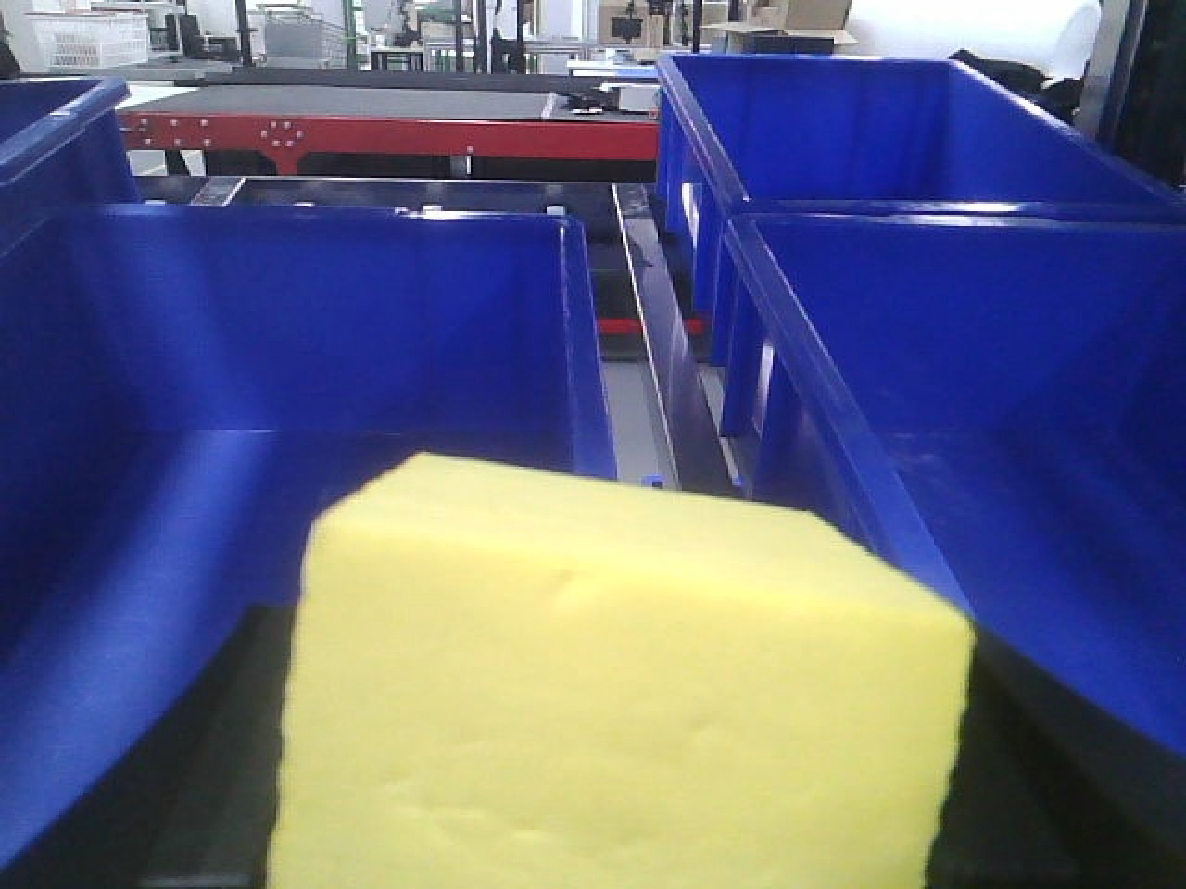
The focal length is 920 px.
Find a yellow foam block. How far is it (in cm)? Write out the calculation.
Position in the image: (623, 686)
Endpoints: (288, 666), (961, 737)
Size in pixels = √((961 − 288)² + (737 − 666)²) = 677 px
Physical size ≈ 6.1 cm
Depth = focal length × physical size ÷ size in pixels = 920 × 6.1 ÷ 677 = 8.3 cm
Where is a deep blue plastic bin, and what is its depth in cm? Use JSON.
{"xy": [371, 334], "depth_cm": 65.0}
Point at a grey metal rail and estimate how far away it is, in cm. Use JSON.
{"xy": [653, 352], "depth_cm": 80.8}
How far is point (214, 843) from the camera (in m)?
0.076
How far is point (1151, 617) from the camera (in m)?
0.534
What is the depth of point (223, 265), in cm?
62.0
